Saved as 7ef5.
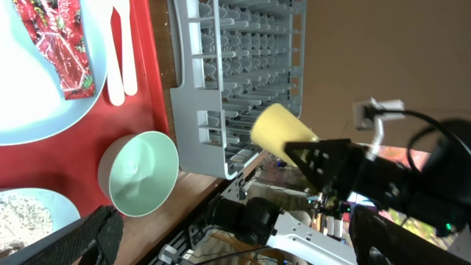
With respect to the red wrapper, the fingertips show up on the right side of the frame.
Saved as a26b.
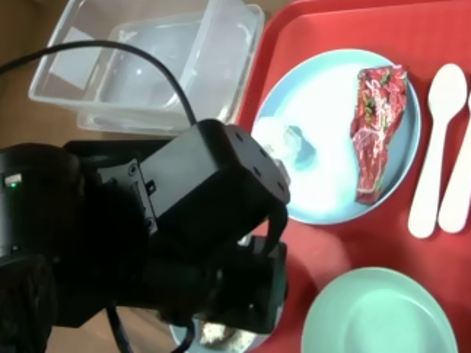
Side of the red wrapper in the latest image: right.
